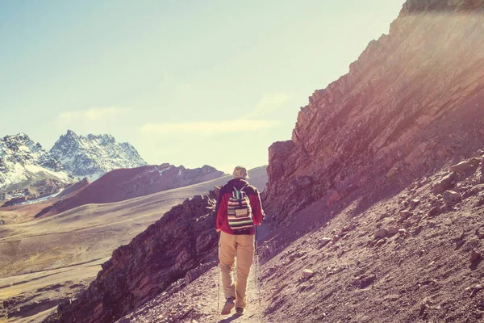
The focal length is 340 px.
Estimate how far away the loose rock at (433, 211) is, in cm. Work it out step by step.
Edge pixels: (427, 213), (441, 208)
Physical span: about 32.0 cm
Apparent span = sqrt((441 - 427)^2 + (213 - 208)^2) = 15 px
Depth = focal length * physical span / apparent span = 340 * 32.0 / 15 = 725.3 cm
